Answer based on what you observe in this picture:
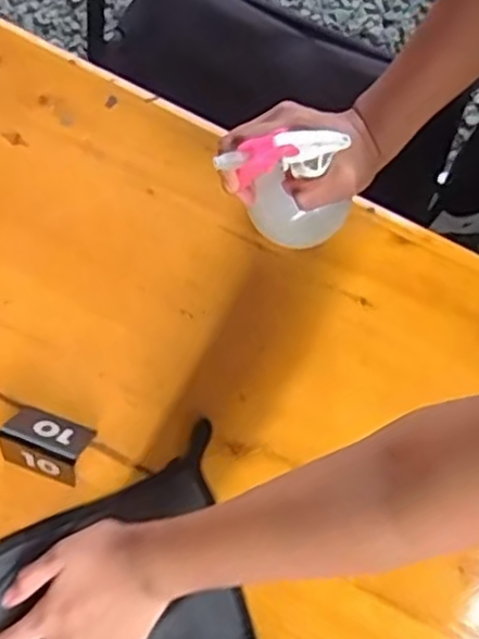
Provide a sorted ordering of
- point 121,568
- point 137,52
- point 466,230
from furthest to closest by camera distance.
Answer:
point 466,230 > point 137,52 > point 121,568

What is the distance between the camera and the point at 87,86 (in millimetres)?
636

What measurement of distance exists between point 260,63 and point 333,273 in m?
0.481

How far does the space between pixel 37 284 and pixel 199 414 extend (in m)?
0.169

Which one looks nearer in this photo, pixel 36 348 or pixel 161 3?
pixel 36 348

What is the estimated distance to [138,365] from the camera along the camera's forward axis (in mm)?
602

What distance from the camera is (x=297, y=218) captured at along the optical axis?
57.9 centimetres

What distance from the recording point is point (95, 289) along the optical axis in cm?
61.0

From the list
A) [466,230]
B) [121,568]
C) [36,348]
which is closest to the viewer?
[121,568]

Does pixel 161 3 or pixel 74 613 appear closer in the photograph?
pixel 74 613

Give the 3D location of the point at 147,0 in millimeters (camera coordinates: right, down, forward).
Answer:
(-121, -416, 942)

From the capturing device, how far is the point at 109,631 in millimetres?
545

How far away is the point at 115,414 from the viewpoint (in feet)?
1.946

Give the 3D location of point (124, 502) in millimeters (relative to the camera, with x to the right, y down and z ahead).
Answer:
(-87, 138, 574)

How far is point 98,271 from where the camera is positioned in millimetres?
611

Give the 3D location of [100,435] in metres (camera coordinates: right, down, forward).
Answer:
(-0.109, 0.090, 0.588)

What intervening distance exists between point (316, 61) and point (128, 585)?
740 mm

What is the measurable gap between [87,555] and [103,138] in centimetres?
33.4

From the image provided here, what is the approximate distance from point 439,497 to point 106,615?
296mm

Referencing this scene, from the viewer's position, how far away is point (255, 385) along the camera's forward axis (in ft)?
1.982

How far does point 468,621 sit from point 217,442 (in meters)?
0.229

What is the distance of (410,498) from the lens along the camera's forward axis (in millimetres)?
364
